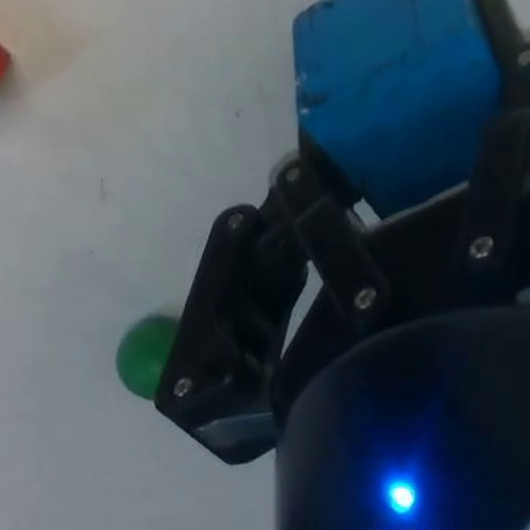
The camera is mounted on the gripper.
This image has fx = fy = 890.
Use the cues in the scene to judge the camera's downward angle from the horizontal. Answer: 44 degrees.
